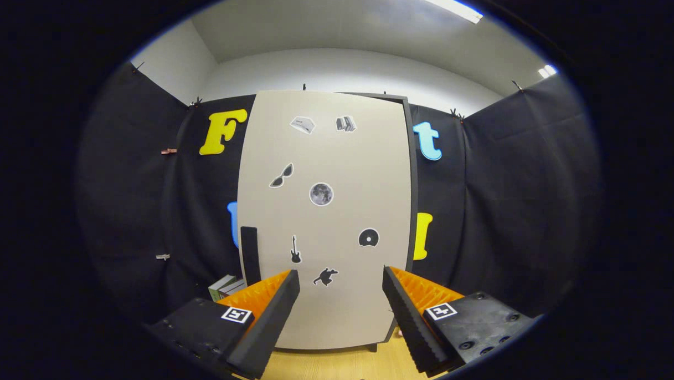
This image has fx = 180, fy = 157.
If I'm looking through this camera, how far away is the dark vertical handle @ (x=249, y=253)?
27.9 centimeters
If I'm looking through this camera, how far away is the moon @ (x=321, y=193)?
30.8 centimeters
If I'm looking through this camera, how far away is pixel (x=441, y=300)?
7.4 centimeters
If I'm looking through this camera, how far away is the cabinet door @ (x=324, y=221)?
30.5 centimeters
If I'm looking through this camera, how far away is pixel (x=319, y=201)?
30.7 centimeters
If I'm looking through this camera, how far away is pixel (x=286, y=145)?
30.9 centimeters
